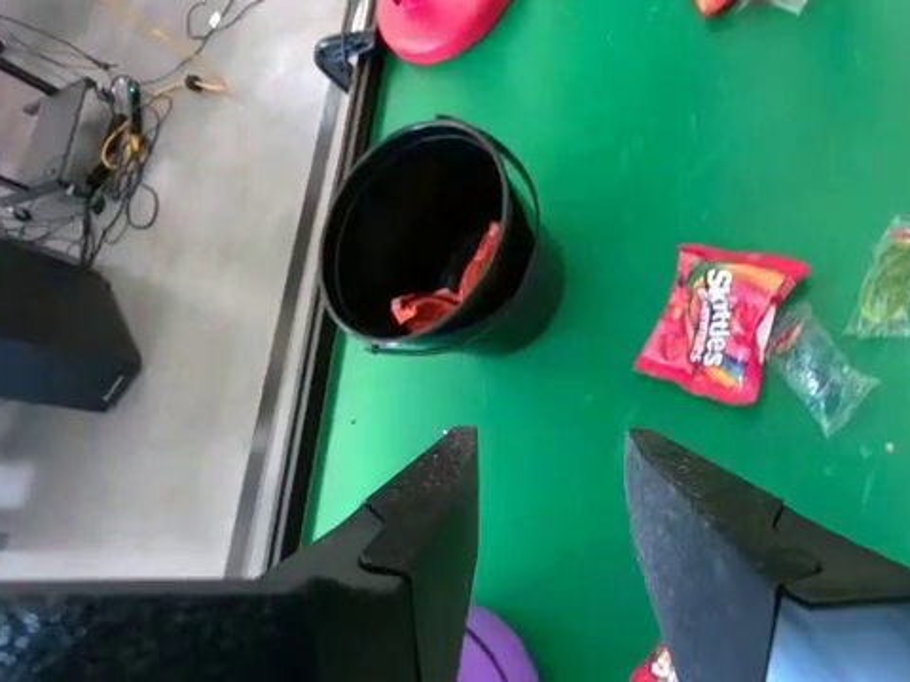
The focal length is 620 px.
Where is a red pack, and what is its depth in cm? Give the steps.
Pixel: (706, 349)
Edge pixels: (692, 392), (748, 252)
Span in the image = sqrt((748 - 692)**2 + (392 - 252)**2) = 151 px
Real span ~ 9.2 cm
Distance from the camera = focal length * real span / span in the image = 620 * 9.2 / 151 = 37.8 cm
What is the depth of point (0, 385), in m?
1.941
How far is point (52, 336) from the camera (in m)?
2.023
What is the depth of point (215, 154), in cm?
235.1
